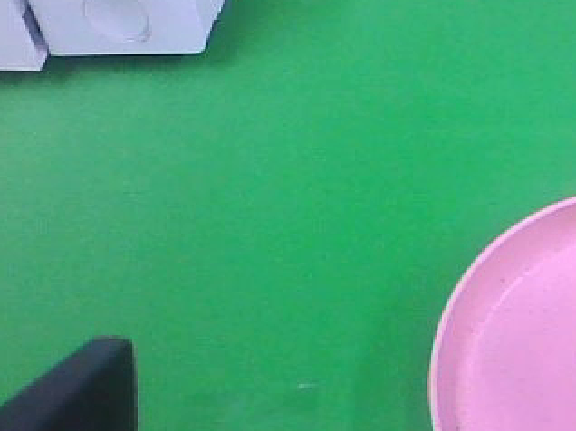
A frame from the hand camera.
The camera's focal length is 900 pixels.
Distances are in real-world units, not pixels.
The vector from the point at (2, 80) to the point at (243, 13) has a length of 13.4 cm.
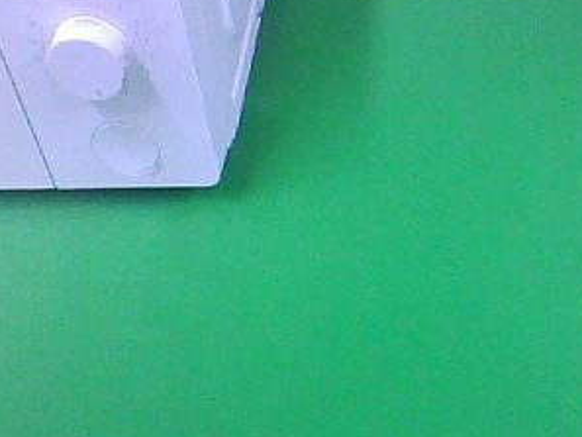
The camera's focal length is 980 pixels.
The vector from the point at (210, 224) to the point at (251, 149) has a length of 5.9 cm.
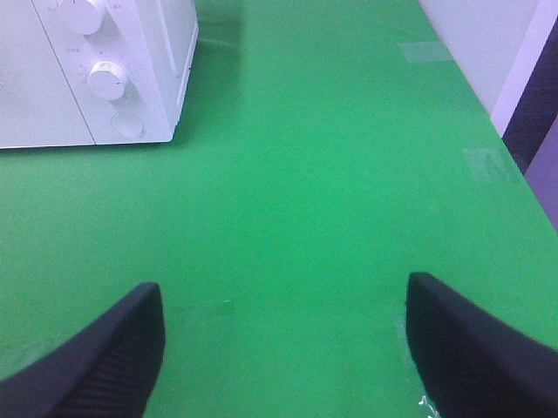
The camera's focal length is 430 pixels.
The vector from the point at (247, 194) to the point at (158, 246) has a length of 11.1 cm.
